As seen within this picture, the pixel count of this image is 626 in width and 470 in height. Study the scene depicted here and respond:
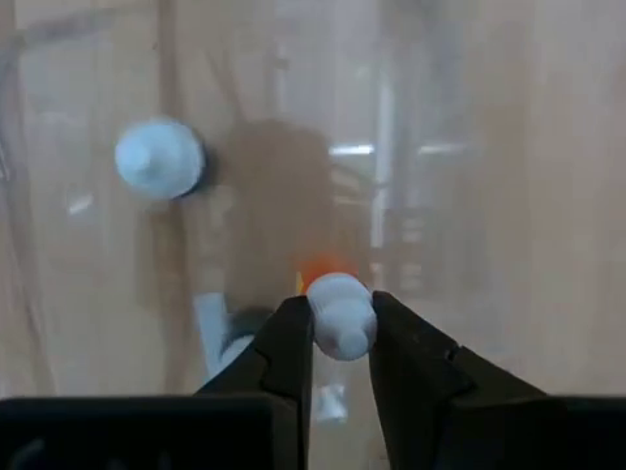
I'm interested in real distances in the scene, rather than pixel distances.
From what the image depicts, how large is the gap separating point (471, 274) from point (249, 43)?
103 mm

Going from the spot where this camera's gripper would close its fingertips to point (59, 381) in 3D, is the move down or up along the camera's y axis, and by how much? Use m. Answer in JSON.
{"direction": "down", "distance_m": 0.031}

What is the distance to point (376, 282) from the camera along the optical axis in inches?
5.57

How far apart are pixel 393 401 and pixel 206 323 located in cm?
7.8

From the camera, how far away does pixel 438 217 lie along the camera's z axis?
0.140 meters

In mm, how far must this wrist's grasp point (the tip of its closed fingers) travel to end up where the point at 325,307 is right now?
18

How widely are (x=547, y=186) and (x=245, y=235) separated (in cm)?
10.0

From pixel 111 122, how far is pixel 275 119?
50mm

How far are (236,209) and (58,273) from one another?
2.42 inches

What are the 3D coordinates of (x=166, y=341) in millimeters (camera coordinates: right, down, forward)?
(-49, 35, 139)

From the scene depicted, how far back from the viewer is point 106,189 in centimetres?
12.9

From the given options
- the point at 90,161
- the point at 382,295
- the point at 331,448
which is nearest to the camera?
the point at 382,295

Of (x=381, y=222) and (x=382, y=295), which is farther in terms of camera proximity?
(x=381, y=222)

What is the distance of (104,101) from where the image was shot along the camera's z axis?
12.5 centimetres

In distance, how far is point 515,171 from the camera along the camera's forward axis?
0.457 ft

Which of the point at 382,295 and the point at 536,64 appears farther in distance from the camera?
the point at 536,64

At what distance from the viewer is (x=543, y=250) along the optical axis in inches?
5.69

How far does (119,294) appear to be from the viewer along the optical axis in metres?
0.135

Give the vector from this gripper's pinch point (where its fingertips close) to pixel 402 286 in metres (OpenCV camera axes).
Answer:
(0.023, -0.002, 0.033)

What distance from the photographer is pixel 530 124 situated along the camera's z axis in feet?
0.451

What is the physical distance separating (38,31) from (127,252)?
7.0 centimetres

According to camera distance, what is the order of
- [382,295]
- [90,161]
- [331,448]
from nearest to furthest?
[382,295] < [90,161] < [331,448]

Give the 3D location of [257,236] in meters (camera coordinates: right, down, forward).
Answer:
(-0.018, 0.001, 0.136)

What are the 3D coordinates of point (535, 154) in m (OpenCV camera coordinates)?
(0.072, -0.026, 0.139)

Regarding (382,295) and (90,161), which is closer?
(382,295)

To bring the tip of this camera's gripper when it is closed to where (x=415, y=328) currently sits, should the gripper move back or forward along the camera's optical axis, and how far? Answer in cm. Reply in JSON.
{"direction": "back", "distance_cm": 2.6}

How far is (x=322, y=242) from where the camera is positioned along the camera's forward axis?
138mm
